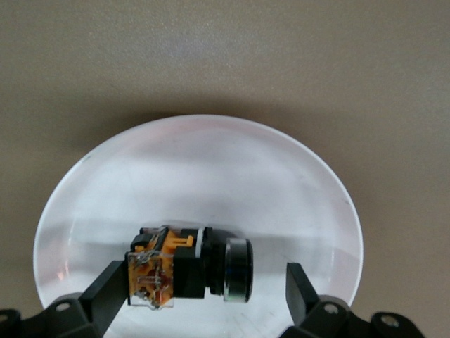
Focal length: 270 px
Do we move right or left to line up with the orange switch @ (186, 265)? Left.
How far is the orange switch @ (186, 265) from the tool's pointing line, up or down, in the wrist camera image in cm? 1.3 cm up.
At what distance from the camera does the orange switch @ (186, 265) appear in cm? 14.2 cm.
